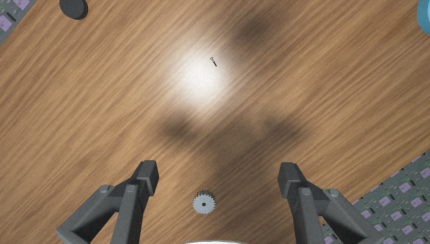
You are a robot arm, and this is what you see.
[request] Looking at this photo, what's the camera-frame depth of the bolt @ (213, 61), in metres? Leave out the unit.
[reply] 0.342
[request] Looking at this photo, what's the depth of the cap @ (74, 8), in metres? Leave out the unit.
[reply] 0.312
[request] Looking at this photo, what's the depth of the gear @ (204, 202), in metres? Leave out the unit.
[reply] 0.394
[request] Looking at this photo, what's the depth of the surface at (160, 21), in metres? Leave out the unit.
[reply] 0.329
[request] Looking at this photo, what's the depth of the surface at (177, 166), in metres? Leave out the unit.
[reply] 0.392
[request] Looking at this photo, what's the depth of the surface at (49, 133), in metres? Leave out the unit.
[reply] 0.372
